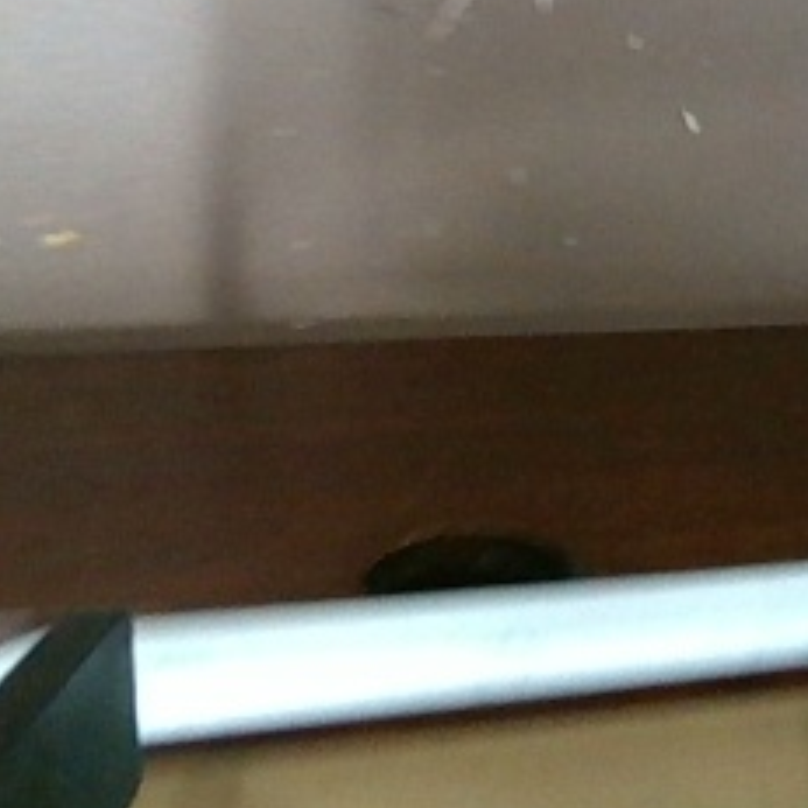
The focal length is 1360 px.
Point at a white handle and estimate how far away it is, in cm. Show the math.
Location: (376, 659)
Edge pixels: (586, 582), (593, 694)
Apparent size = sqrt((593 - 586)^2 + (694 - 582)^2) = 112 px
True size: about 1.5 cm
Distance = focal length * true size / apparent size = 1360 * 1.5 / 112 = 18.2 cm
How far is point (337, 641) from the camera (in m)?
0.182
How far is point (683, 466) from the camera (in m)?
0.273
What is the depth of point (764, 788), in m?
0.203
